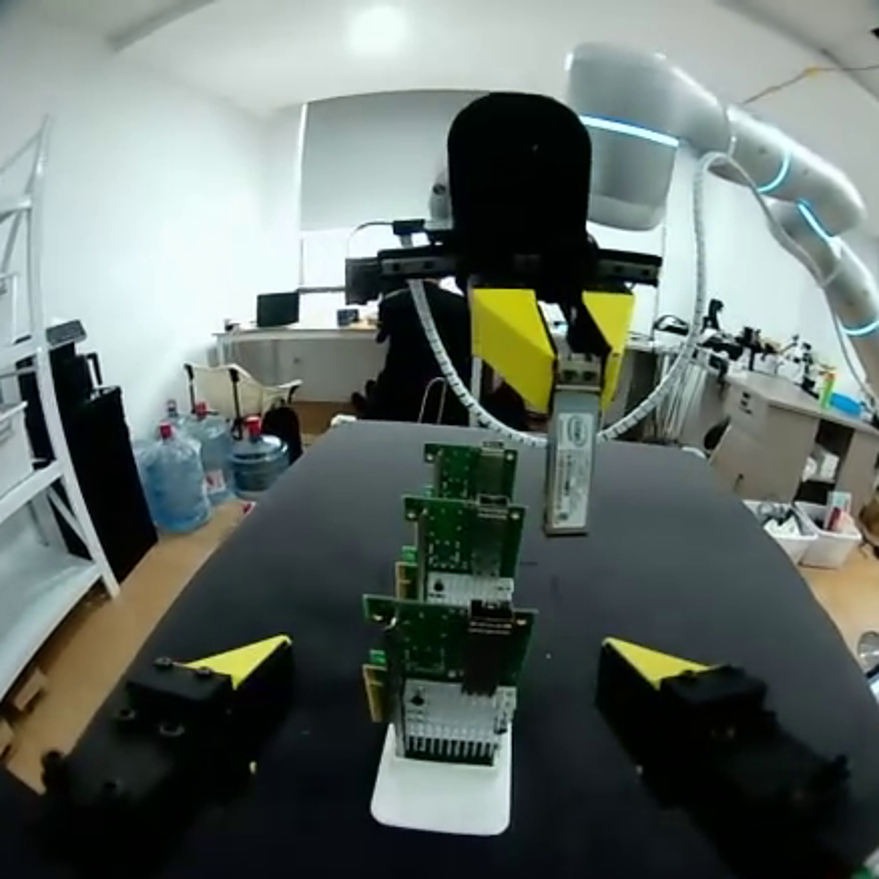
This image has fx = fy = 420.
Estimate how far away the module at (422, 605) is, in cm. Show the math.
True size ≈ 5.5 cm
Endpoints: (364, 605), (512, 605)
Size in pixels = 512 − 364 = 148 px
Depth = focal length × true size ÷ size in pixels = 420 × 5.5 ÷ 148 = 15.6 cm
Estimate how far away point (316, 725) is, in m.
0.245
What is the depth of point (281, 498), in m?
0.508
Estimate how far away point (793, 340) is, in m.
2.231
